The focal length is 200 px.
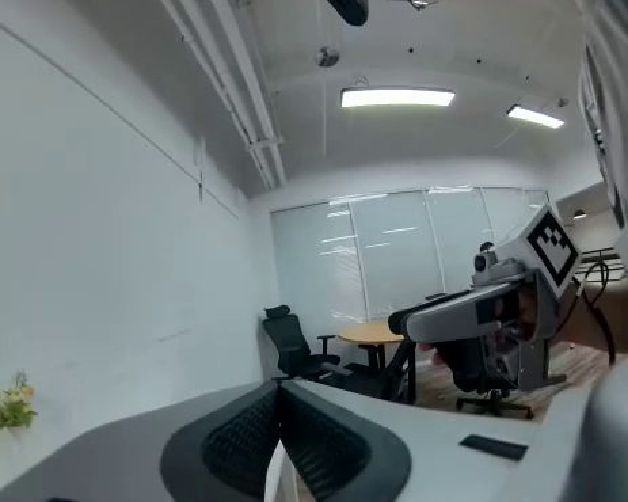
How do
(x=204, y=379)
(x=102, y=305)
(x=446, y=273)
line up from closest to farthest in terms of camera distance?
1. (x=102, y=305)
2. (x=204, y=379)
3. (x=446, y=273)

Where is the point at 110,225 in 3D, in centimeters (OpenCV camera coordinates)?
(-72.5, -12.1, 53.1)

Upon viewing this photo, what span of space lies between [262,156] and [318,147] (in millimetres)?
1004

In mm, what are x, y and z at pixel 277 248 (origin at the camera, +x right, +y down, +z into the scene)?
(-474, -32, 2644)

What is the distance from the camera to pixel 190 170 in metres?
1.197

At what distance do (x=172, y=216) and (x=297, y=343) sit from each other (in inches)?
70.59

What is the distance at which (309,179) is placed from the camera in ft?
9.117

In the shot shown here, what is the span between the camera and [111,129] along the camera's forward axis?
0.540 metres

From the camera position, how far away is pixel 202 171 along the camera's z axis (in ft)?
4.491

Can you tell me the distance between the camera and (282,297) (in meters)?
2.532

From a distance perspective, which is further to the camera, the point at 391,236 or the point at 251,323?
the point at 391,236

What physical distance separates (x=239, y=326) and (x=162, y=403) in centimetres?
104.8

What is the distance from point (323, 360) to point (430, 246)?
6.553ft

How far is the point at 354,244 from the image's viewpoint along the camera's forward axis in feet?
8.697

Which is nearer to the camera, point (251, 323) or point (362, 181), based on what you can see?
point (251, 323)

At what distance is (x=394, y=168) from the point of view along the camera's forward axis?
2790 millimetres

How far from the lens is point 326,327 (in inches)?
97.22

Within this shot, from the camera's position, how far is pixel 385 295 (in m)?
2.531

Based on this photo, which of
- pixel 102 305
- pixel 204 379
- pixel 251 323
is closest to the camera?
pixel 102 305

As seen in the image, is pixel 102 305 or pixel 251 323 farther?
pixel 251 323

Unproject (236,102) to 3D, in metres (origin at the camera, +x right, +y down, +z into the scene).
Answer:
(-0.550, -1.180, 1.373)

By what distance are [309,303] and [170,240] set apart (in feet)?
6.268

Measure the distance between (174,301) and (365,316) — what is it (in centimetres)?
220.8
